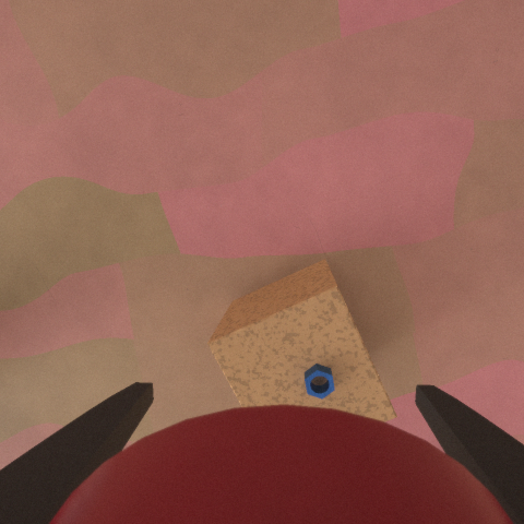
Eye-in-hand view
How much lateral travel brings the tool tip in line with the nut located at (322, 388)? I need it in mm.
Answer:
Right by 18 mm
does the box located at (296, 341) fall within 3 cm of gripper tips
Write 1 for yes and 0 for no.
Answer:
0
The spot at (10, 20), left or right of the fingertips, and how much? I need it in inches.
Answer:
Left by 6.3 in
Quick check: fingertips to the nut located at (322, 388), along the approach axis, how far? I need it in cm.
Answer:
Approximately 4.5 cm
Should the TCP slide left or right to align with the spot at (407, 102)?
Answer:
Right
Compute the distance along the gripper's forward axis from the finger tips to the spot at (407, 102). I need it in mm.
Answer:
Approximately 110 mm
